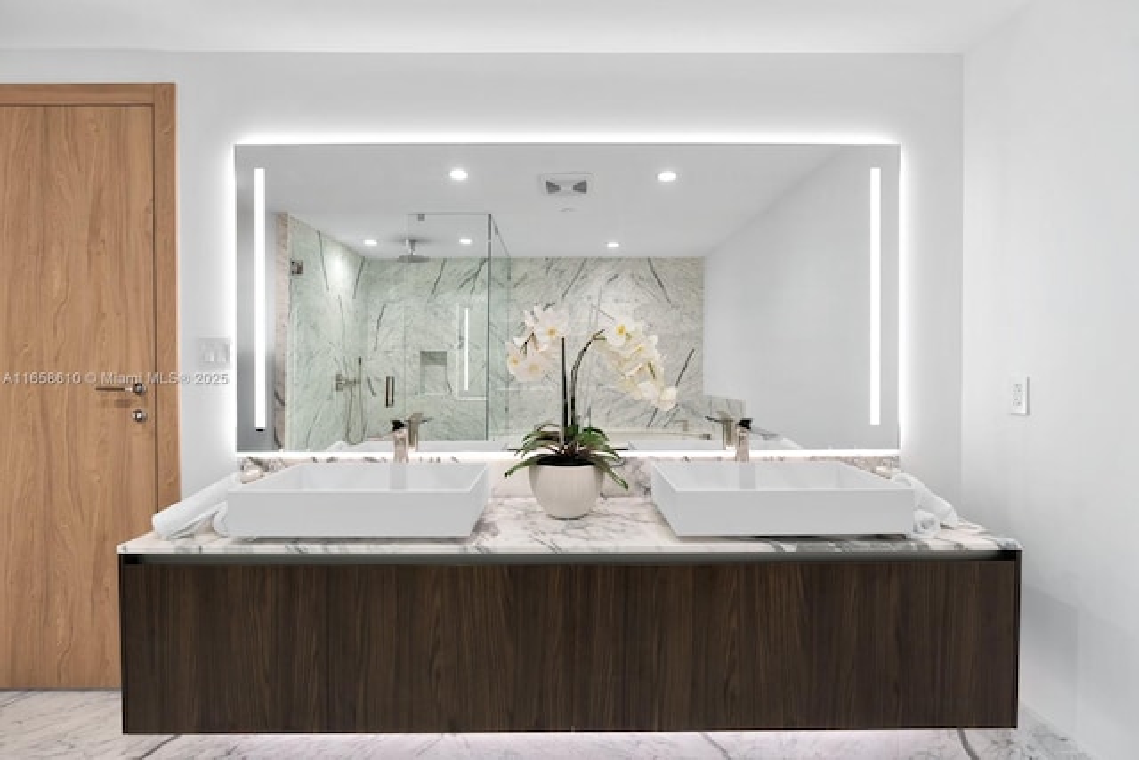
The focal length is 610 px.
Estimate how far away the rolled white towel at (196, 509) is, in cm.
160.7
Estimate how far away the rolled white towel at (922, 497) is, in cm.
171.0
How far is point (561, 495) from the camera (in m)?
1.740
